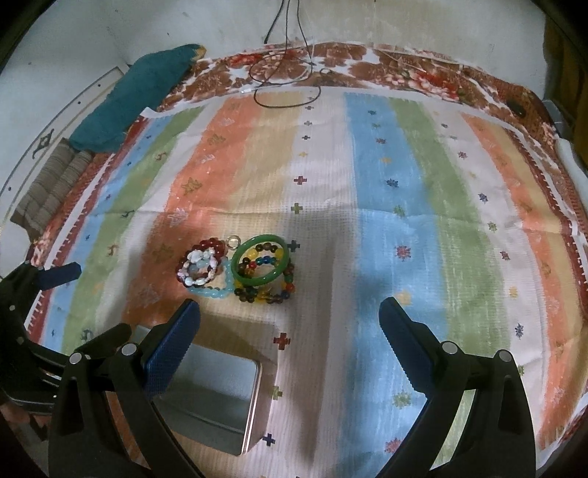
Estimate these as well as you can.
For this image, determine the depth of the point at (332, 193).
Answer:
31.6 centimeters
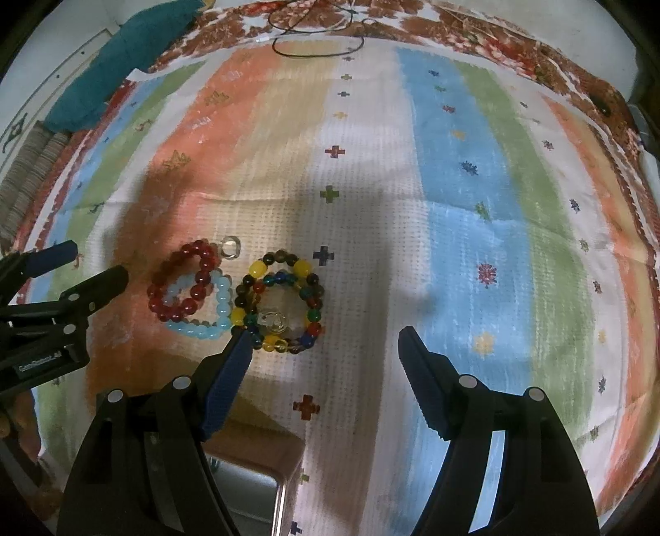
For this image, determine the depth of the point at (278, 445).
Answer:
13.2 centimeters
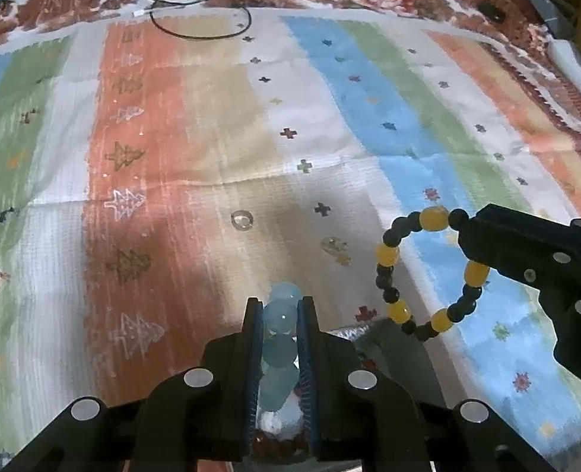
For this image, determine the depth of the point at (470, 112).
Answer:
53.5 centimeters
